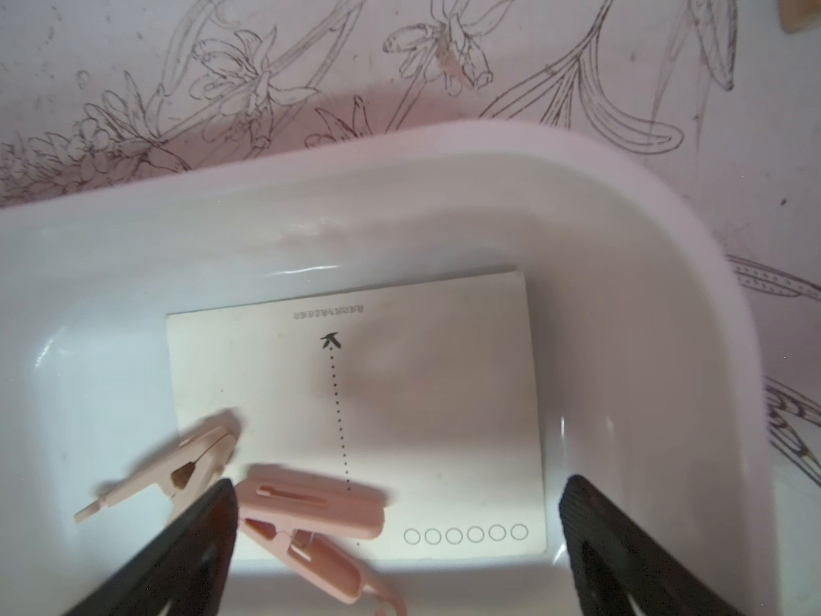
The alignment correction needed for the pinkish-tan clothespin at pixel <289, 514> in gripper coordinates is 4.0 cm to the left and 3.3 cm down.
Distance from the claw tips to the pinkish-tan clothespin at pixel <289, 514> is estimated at 5.5 cm.
